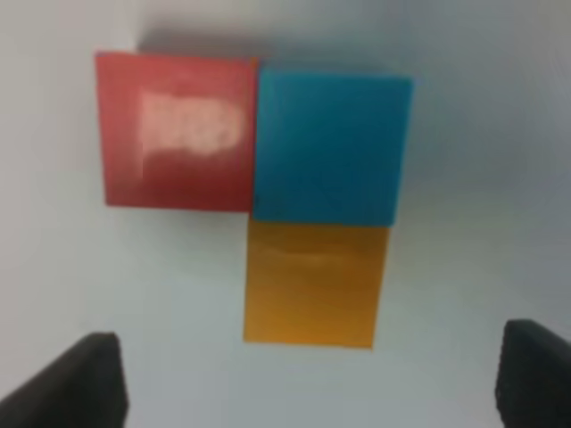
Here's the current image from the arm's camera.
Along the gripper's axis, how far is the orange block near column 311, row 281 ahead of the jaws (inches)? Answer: 1.5 inches.
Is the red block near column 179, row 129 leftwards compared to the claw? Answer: Yes.
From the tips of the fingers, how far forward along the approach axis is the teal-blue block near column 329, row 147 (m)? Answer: 0.037 meters.
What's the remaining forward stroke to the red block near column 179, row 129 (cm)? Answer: 4.0 centimeters.
